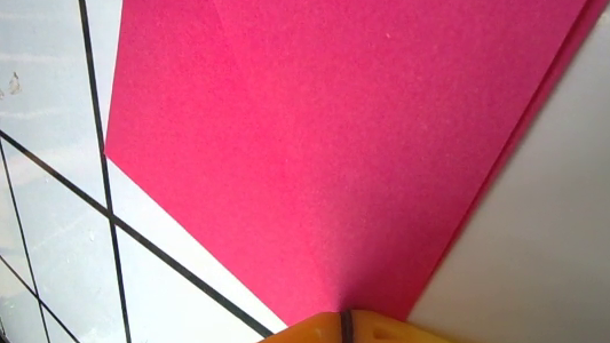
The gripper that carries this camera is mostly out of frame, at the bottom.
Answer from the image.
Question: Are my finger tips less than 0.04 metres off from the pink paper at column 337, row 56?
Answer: no

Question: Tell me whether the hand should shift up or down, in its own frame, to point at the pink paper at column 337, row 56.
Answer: up

